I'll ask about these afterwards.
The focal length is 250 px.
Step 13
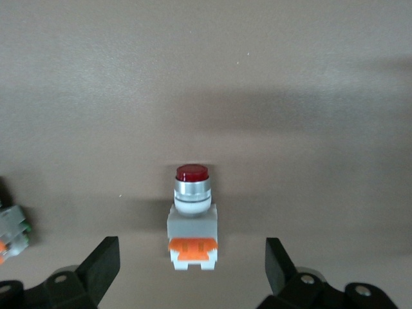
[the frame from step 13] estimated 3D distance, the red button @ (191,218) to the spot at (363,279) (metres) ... 0.182
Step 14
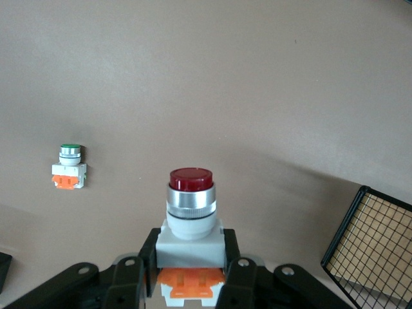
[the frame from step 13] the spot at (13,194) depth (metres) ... 0.199
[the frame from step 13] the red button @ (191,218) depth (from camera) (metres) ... 0.183
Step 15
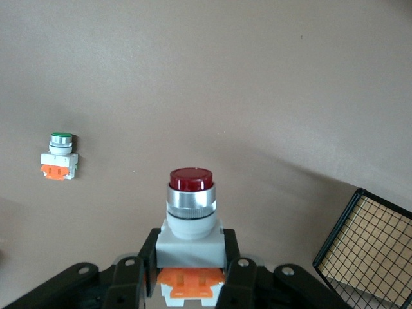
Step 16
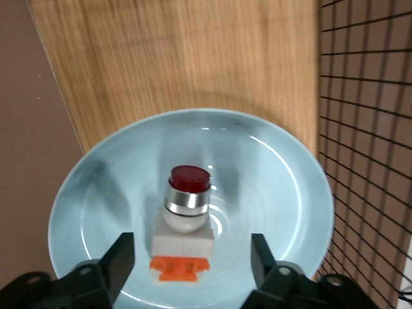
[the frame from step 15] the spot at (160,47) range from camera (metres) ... 0.342
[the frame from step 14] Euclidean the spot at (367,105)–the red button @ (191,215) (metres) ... 0.383
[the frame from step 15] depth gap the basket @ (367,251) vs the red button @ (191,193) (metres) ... 0.230
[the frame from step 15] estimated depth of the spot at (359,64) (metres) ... 0.368
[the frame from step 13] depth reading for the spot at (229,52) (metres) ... 0.180
